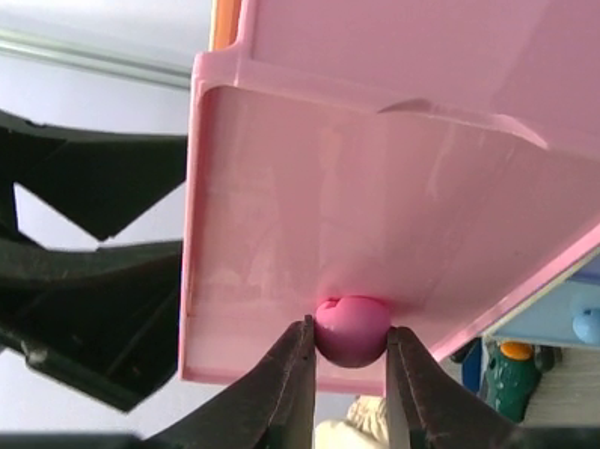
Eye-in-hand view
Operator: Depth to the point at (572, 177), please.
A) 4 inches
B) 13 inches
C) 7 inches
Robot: A
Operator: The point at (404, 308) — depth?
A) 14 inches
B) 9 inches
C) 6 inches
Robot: C
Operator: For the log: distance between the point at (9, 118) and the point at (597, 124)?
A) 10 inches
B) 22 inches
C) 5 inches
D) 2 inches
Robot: A
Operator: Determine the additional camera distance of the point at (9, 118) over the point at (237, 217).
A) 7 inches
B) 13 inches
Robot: A
